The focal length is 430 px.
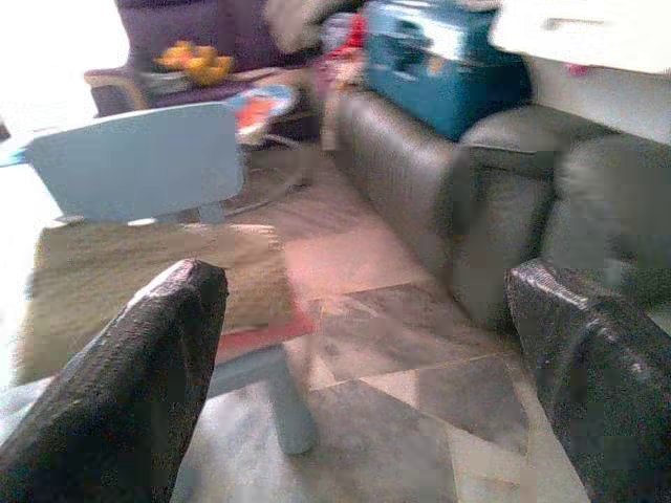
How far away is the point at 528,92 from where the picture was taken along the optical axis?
93.2cm

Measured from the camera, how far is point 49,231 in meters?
0.766

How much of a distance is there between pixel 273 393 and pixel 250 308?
216 mm

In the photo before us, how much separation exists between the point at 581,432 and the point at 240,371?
0.718 m

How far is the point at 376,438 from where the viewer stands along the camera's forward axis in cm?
91.8

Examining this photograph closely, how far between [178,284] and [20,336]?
0.781 m

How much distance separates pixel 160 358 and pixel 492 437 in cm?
99.0

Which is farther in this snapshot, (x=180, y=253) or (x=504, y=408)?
(x=504, y=408)

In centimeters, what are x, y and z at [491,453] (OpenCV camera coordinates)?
(31.5, 42.3, 87.8)

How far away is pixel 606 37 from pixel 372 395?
82.0cm

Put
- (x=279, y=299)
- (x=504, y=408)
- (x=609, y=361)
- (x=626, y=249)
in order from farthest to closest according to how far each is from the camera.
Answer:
(x=504, y=408) → (x=279, y=299) → (x=626, y=249) → (x=609, y=361)

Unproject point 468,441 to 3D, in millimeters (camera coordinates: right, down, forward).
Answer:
(275, 409, 901)

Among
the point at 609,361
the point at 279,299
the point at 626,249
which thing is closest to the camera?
the point at 609,361

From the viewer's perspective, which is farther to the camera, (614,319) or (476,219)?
(476,219)

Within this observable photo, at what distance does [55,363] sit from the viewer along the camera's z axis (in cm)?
65.6

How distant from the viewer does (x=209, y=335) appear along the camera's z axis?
0.089m

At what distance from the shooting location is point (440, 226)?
41.09 inches

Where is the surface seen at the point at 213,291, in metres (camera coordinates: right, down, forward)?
(-0.026, 0.009, 0.090)

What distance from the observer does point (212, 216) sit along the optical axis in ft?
2.876

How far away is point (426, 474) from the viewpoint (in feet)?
2.797

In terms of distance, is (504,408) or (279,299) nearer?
(279,299)

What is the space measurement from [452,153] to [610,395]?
0.955 meters

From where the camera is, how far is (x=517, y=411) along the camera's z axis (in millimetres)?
955
